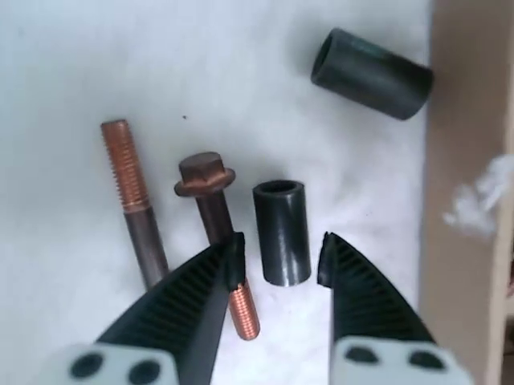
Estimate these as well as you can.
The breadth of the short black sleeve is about 1.7 centimeters.
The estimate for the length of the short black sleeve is 3.7 centimeters.
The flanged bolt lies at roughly 12.1 centimeters from the camera.
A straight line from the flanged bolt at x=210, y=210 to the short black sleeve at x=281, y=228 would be 2.4 centimeters long.
